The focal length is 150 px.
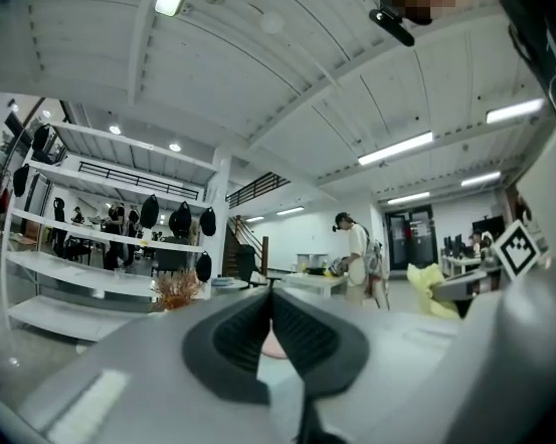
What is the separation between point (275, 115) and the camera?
194.8cm

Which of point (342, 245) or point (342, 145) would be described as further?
point (342, 245)

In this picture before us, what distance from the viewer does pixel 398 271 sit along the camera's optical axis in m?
4.789

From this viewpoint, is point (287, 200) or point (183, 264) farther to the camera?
point (287, 200)

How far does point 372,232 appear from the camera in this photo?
3869mm

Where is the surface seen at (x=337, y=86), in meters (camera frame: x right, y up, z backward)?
(0.656, 1.418, -1.217)

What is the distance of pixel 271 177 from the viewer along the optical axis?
5.434m

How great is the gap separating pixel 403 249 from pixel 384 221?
1.293 meters

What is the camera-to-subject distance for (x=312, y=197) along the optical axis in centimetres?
509.9

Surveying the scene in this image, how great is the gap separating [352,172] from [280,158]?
1686 mm

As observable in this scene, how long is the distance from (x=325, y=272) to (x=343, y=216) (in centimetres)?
72.8

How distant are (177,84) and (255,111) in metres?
1.147

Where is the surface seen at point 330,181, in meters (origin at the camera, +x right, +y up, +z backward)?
(1.313, 1.006, -3.620)

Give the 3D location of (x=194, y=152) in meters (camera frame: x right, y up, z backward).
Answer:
(-2.150, 1.808, -3.354)

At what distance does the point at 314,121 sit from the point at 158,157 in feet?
7.130

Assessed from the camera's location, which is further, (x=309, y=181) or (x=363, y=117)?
(x=309, y=181)

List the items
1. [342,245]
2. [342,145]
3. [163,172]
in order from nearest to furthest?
[163,172] → [342,145] → [342,245]

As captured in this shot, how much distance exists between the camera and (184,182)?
1770 millimetres

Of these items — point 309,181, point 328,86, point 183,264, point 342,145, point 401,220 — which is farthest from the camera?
point 401,220

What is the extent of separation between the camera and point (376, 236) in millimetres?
4109

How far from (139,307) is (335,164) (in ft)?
13.608

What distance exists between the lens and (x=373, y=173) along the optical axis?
3399mm

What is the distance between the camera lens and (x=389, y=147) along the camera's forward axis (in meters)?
1.848
